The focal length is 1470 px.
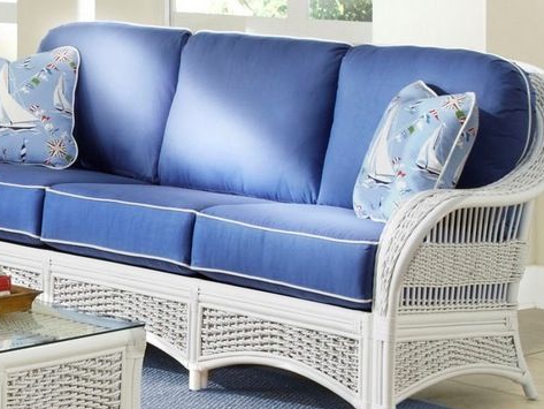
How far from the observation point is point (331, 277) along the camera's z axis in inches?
143

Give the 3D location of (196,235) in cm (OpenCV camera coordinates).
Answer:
(-21, 8, 396)

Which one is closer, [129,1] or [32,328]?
[32,328]

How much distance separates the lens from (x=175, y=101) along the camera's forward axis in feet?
15.4

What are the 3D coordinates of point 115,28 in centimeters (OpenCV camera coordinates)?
(-53, -60, 497)

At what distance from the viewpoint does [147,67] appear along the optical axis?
4.81 m

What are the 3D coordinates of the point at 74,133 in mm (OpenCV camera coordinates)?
(-673, -243, 4972)

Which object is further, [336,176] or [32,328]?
[336,176]

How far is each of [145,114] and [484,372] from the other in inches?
59.9

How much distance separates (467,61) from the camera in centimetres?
398

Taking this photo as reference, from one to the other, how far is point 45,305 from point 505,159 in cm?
135

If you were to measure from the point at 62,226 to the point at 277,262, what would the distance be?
818 mm

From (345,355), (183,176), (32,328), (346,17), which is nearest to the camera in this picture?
(32,328)

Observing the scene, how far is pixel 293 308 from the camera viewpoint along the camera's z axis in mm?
3755

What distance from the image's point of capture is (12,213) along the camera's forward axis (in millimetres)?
4402

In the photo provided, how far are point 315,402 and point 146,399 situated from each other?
0.45 metres

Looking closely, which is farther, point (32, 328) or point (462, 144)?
point (462, 144)

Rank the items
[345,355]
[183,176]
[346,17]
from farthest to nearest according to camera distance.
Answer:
1. [346,17]
2. [183,176]
3. [345,355]

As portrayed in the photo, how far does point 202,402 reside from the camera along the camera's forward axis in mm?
3856

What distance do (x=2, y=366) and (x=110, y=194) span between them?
1503 millimetres

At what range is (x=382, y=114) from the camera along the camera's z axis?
4.08 metres

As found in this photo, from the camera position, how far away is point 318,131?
430 centimetres

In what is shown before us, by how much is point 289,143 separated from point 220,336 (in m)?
0.70
